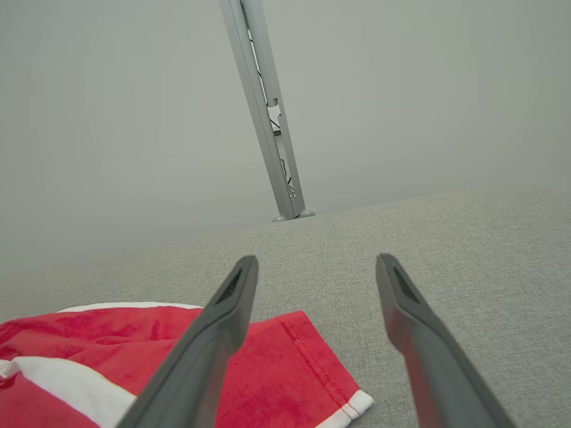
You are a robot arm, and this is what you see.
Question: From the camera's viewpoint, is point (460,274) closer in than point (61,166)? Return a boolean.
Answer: true

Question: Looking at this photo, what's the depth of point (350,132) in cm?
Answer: 63.3 centimetres

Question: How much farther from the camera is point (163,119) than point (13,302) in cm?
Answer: 24.9 centimetres

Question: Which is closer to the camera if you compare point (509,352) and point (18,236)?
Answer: point (509,352)

